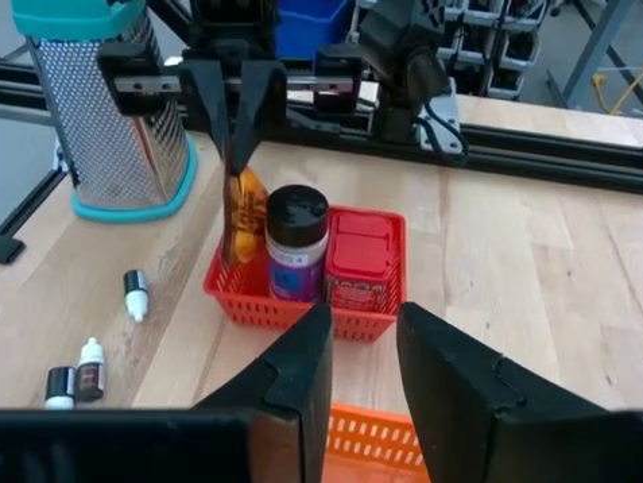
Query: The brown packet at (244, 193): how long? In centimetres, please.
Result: Roughly 6.8 centimetres at its longest.
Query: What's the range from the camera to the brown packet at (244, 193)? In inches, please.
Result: It's about 11.7 inches away.
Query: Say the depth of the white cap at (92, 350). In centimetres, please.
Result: The white cap at (92, 350) sits about 33.1 centimetres away.
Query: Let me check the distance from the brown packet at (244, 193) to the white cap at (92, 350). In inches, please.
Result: Looks like 6.7 inches.
